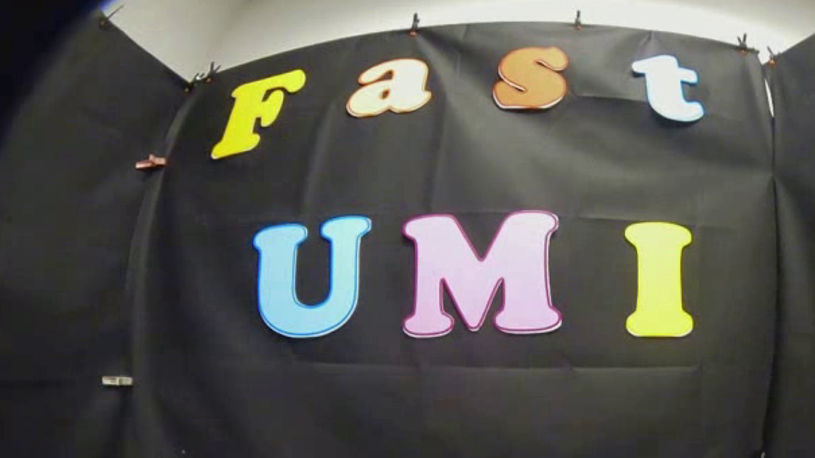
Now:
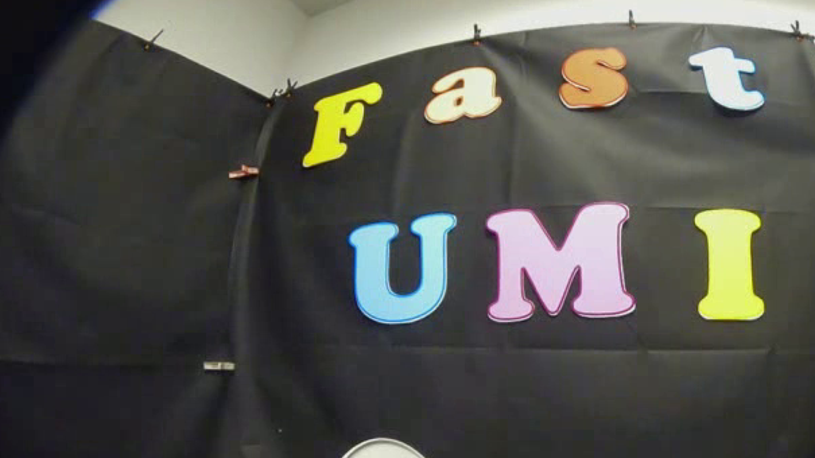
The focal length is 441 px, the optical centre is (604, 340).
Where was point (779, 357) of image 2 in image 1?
[707, 374]
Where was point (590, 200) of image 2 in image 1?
[517, 207]
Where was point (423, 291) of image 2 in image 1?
[333, 302]
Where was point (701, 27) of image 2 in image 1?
[647, 33]
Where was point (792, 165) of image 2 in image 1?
[726, 180]
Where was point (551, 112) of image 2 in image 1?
[482, 111]
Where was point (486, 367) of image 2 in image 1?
[401, 385]
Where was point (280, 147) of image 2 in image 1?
[191, 136]
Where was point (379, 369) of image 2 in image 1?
[286, 387]
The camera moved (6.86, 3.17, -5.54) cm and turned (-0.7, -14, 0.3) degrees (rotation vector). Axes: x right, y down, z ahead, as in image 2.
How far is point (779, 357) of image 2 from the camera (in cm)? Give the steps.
In image 1: (707, 374)
Lens distortion: too large to triangulate
Depth by eye ≈ 102.4 cm
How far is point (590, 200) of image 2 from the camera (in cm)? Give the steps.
In image 1: (517, 207)
Lens distortion: too large to triangulate
Depth by eye ≈ 105.1 cm
